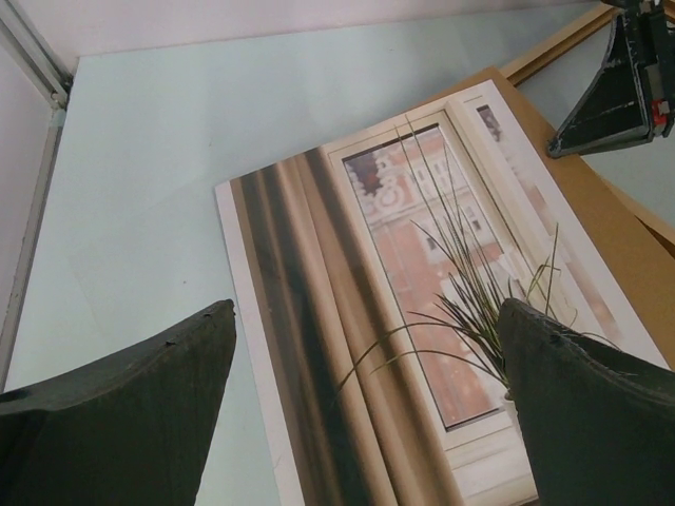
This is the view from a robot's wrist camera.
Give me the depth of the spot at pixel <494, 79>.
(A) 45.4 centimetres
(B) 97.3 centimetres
A
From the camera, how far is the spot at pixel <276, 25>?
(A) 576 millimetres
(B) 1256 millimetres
A
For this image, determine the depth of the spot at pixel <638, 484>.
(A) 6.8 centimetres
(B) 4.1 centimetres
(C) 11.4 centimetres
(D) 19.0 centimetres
A
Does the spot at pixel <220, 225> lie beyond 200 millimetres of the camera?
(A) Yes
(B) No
A
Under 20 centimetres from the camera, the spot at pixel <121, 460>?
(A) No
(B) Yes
B
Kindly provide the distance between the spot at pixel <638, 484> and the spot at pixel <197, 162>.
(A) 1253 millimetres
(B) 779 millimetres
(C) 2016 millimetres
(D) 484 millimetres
D
